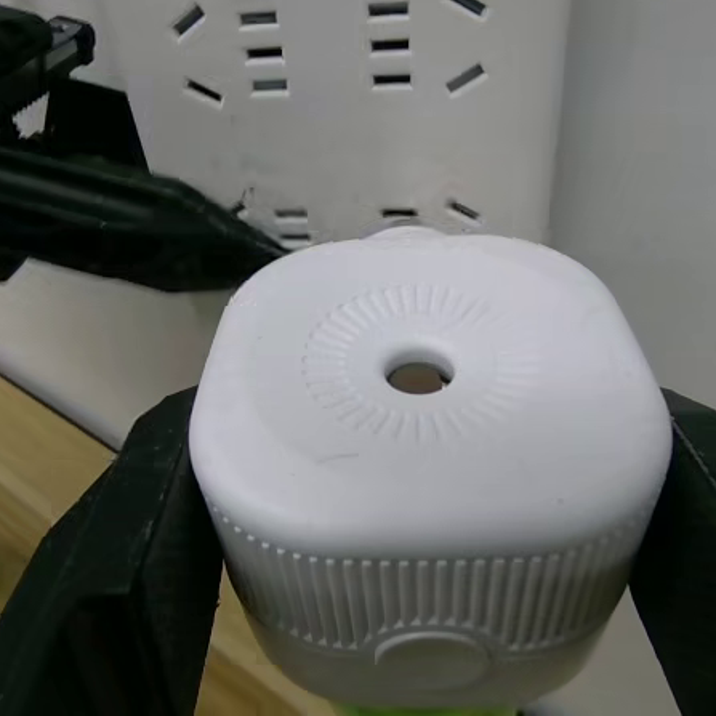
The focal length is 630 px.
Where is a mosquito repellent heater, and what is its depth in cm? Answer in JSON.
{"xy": [431, 436], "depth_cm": 6.9}
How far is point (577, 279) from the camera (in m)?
0.09
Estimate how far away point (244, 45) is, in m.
0.14
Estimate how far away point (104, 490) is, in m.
0.07
